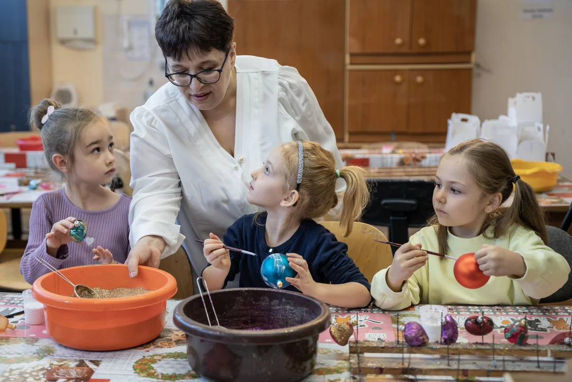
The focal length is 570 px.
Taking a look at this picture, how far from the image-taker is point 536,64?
18.0ft

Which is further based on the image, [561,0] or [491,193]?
[561,0]

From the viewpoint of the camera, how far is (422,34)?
490 cm

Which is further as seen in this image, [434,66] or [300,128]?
[434,66]

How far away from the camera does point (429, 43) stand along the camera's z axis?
491 centimetres

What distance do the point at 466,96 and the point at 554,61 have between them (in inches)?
46.2

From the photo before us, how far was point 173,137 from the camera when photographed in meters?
1.81

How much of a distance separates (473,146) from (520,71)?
173 inches

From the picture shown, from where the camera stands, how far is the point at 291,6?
5016mm

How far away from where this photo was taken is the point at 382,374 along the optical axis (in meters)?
1.04

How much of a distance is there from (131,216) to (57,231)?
24 cm

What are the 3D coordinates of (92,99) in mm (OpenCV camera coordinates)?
(-1998, -946, 5871)

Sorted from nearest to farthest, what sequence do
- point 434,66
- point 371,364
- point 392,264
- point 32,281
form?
point 371,364, point 392,264, point 32,281, point 434,66

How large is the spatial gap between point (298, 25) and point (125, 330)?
4296mm

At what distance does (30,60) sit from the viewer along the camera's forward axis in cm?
546

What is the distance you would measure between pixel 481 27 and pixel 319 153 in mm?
4394

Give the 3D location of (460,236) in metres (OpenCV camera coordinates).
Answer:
(0.50, 0.13, 1.62)

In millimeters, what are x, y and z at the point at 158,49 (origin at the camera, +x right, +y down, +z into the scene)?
(-1298, -1432, 5754)

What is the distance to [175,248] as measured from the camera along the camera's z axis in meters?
1.67

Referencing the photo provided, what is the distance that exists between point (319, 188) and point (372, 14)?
3.63 m

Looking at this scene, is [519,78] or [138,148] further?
[519,78]

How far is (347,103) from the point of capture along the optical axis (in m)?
5.12

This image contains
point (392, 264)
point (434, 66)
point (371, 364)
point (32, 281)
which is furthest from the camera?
point (434, 66)
